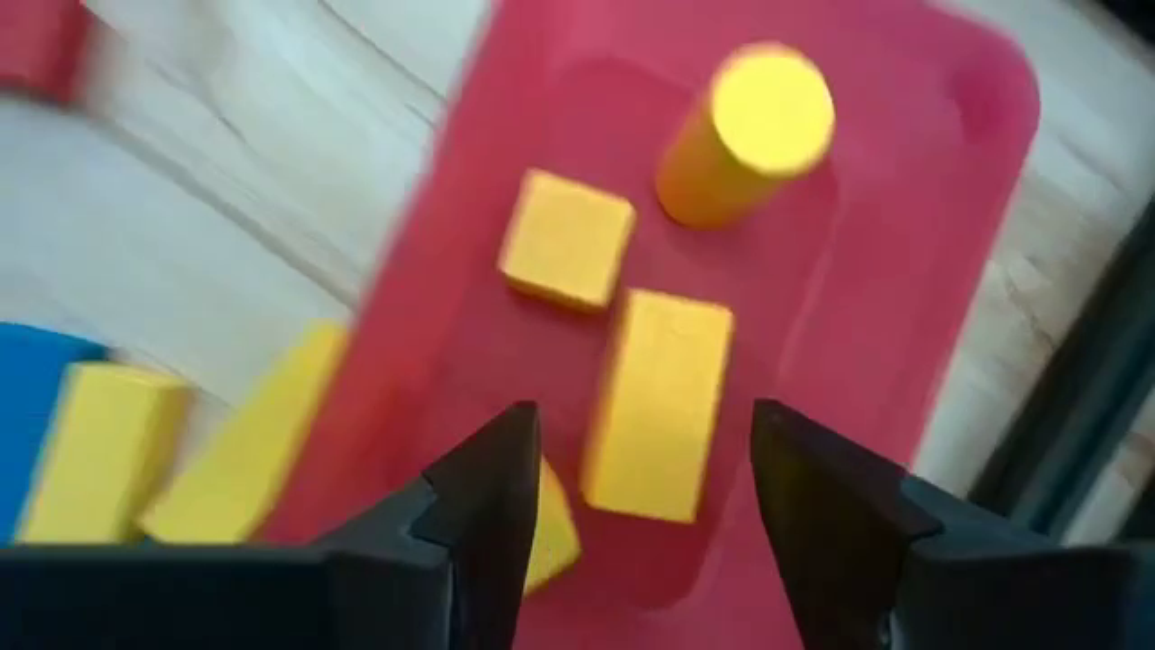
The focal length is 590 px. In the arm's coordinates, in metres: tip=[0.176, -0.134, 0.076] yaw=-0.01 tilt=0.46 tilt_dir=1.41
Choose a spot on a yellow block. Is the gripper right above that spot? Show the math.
Yellow block: pixel (646, 452)
Spot straight below the gripper: (613, 417)
Error right in the image ≈ 0.009 m
Error up in the image ≈ -0.009 m
Image right, in the arm's axes = (cos(yaw), sin(yaw)) = (cos(-0.01), sin(-0.01)) = (1.000, -0.010)
Image up, in the arm's axes = (-sin(yaw), cos(yaw)) = (0.010, 1.000)
Move = error right × image right + error up × image up = 0.009 × (1.000, -0.010) + (-0.009) × (0.010, 1.000) = (0.009, -0.009) m
New position = tip + move = (0.176, -0.134) + (0.009, -0.009) = (0.185, -0.143) m
Distance to move = √(0.009² + (-0.009)²) = 0.013 m
Lined up (within 0.02 m)? 0.013 < 0.02, so yes
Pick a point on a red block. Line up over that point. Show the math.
Red block: pixel (49, 44)
Spot straight below the gripper: (613, 417)
Error right in the image ≈ -0.159 m
Error up in the image ≈ 0.103 m
Image right, in the arm's axes = (cos(yaw), sin(yaw)) = (cos(-0.01), sin(-0.01)) = (1.000, -0.010)
Image up, in the arm's axes = (-sin(yaw), cos(yaw)) = (0.010, 1.000)
Move = error right × image right + error up × image up = -0.159 × (1.000, -0.010) + 0.103 × (0.010, 1.000) = (-0.158, 0.105) m
New position = tip + move = (0.176, -0.134) + (-0.158, 0.105) = (0.018, -0.029) m
Distance to move = √((-0.158)² + 0.105²) = 0.190 m
Lined up before the move (within 0.02 m)? 0.190 ≥ 0.02, so no
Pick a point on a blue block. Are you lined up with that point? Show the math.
Blue block: pixel (38, 351)
Spot straight below the gripper: (613, 417)
Error right in the image ≈ -0.158 m
Error up in the image ≈ 0.016 m
Image right, in the arm's axes = (cos(yaw), sin(yaw)) = (cos(-0.01), sin(-0.01)) = (1.000, -0.010)
Image up, in the arm's axes = (-sin(yaw), cos(yaw)) = (0.010, 1.000)
Move = error right × image right + error up × image up = -0.158 × (1.000, -0.010) + 0.016 × (0.010, 1.000) = (-0.158, 0.018) m
New position = tip + move = (0.176, -0.134) + (-0.158, 0.018) = (0.018, -0.116) m
Distance to move = √((-0.158)² + 0.018²) = 0.159 m
Lined up (within 0.02 m)? 0.159 ≥ 0.02, so no
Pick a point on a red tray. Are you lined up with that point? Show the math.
Red tray: pixel (843, 271)
Spot straight below the gripper: (613, 417)
Error right in the image ≈ 0.082 m
Error up in the image ≈ 0.046 m
Image right, in the arm's axes = (cos(yaw), sin(yaw)) = (cos(-0.01), sin(-0.01)) = (1.000, -0.010)
Image up, in the arm's axes = (-sin(yaw), cos(yaw)) = (0.010, 1.000)
Move = error right × image right + error up × image up = 0.082 × (1.000, -0.010) + 0.046 × (0.010, 1.000) = (0.082, 0.045) m
New position = tip + move = (0.176, -0.134) + (0.082, 0.045) = (0.258, -0.089) m
Distance to move = √(0.082² + 0.045²) = 0.094 m
Lined up (within 0.02 m)? 0.094 ≥ 0.02, so no
